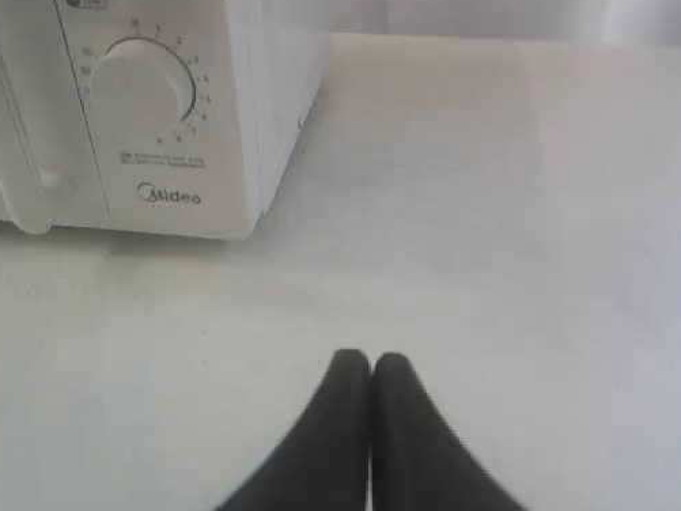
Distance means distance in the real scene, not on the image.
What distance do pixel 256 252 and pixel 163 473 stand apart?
146 mm

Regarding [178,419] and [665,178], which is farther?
[665,178]

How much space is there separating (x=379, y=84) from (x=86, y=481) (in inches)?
15.51

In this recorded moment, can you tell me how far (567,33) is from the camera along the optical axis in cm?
73.6

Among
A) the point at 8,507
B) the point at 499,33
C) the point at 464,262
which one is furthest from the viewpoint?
the point at 499,33

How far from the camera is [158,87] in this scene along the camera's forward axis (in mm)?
315

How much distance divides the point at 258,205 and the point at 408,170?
0.399ft

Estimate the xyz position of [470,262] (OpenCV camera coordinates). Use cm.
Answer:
(7.3, 0.4, 37.1)

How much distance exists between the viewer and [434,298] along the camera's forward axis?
0.350 meters

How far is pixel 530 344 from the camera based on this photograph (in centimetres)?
32.1

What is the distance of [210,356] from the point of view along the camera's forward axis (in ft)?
1.068

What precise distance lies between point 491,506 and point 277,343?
0.261 m

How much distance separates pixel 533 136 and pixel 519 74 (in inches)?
4.50

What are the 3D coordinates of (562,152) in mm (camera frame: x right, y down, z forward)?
(154, -71, 458)

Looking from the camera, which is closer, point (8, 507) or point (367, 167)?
point (8, 507)

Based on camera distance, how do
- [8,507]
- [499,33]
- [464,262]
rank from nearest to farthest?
[8,507] < [464,262] < [499,33]

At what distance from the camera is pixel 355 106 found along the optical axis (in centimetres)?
53.4

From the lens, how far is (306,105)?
50.4 cm

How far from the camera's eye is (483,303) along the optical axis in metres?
0.345

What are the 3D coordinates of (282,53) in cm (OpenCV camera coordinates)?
(-3.7, -12.7, 41.8)

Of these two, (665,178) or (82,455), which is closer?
(82,455)

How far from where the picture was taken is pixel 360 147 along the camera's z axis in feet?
1.576

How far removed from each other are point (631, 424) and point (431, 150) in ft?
0.813
